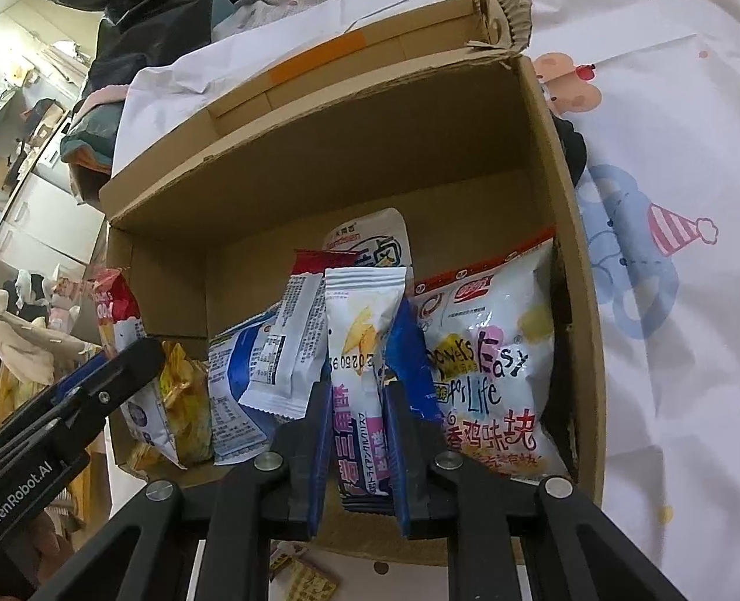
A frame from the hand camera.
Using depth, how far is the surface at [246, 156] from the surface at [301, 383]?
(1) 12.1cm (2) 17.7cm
1
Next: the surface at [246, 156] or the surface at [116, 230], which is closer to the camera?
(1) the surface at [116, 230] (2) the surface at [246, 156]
2
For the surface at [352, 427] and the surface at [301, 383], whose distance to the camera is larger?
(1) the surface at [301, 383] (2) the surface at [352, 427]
1
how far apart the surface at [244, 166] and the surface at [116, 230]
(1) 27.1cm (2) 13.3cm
2
